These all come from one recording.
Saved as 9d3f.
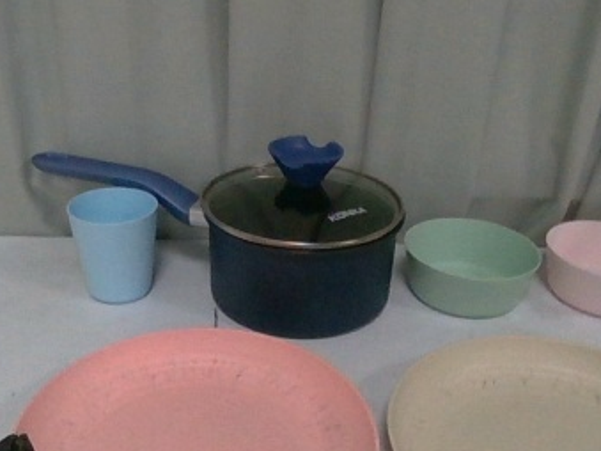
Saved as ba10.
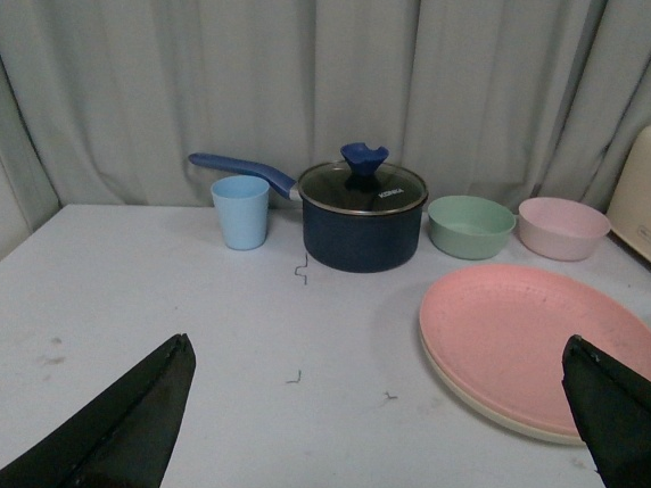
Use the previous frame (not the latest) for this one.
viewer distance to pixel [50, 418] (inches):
17
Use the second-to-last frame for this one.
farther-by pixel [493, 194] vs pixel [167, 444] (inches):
10
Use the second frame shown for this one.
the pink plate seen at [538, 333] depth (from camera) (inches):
19
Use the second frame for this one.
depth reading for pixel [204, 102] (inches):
25
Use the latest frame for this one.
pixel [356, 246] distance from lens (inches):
22
